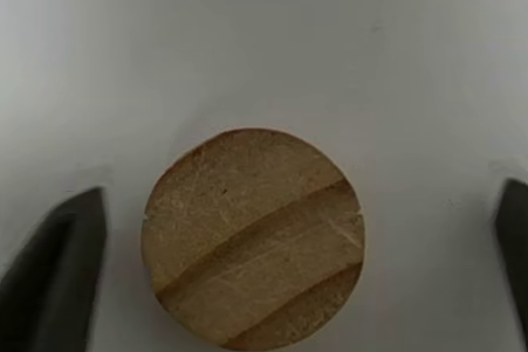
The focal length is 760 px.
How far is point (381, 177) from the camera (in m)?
0.136
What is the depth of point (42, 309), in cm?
9.7
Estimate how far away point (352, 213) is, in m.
0.117
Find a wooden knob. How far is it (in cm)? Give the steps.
Position in the image: (254, 230)
Edges: (175, 317), (332, 161)
Span in the image = sqrt((332 - 175)**2 + (317 - 161)**2) = 221 px
Actual span ~ 3.4 cm
Depth = focal length * actual span / span in the image = 760 * 3.4 / 221 = 11.7 cm
